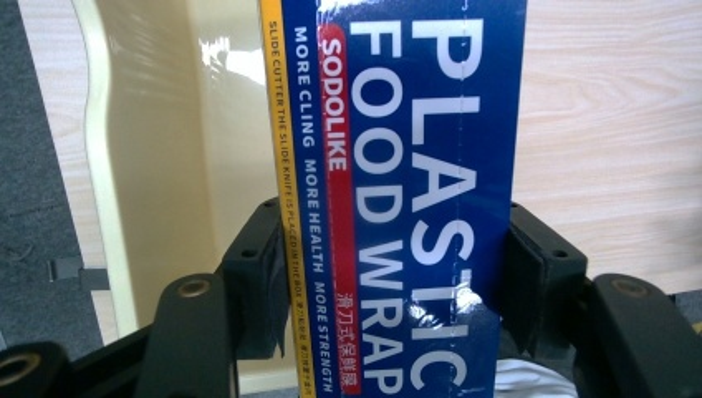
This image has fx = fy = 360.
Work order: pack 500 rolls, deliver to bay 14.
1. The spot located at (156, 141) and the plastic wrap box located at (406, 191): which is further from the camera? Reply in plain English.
Of the spot located at (156, 141) and the plastic wrap box located at (406, 191), the camera is farther from the spot located at (156, 141).
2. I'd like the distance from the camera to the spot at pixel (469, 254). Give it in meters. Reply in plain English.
Relative to the camera, the spot at pixel (469, 254) sits at a depth of 0.086 metres.
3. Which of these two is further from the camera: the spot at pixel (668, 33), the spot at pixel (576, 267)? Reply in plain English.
Of the spot at pixel (668, 33) and the spot at pixel (576, 267), the one farther from the camera is the spot at pixel (668, 33).
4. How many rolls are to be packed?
500 rolls
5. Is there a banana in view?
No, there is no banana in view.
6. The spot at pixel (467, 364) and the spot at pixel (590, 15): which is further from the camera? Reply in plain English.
Of the spot at pixel (467, 364) and the spot at pixel (590, 15), the camera is farther from the spot at pixel (590, 15).
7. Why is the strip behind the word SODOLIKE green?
The strip behind SODOLIKE is red, not green.
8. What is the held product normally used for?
It is used to cover or wrap food to keep it fresh.
